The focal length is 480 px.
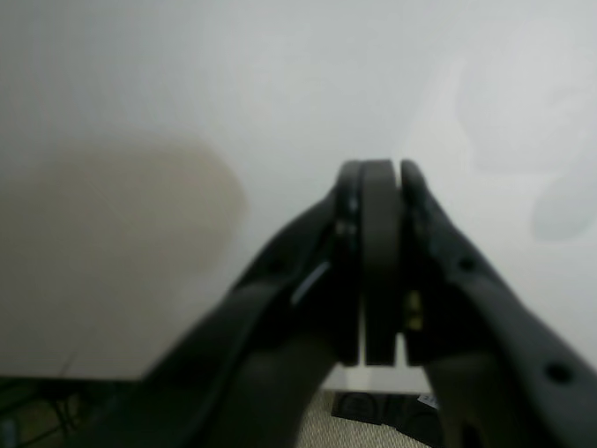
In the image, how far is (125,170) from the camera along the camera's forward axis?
0.172 metres

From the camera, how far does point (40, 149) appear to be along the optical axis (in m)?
0.179

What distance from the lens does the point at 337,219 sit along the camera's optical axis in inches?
3.83

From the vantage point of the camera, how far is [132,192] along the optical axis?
6.74 inches

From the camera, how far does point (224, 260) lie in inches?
6.47

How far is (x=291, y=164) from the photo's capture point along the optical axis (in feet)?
0.524

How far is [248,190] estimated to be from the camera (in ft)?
0.534

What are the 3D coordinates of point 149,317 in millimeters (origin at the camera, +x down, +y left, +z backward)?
(31, 48, -169)

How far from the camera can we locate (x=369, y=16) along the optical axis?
0.155 meters

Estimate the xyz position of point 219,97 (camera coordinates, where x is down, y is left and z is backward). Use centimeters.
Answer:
(-4.2, 2.5, -16.5)

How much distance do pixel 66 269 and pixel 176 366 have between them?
125mm

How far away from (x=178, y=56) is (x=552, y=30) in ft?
0.406

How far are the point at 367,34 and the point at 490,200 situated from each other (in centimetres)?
6.8

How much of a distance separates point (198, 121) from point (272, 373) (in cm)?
11.1

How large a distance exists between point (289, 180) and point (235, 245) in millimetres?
28

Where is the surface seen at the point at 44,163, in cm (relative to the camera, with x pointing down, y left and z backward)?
(-2.1, 8.5, -17.8)

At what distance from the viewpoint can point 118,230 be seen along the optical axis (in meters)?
0.172

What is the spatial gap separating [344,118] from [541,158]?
0.212 ft
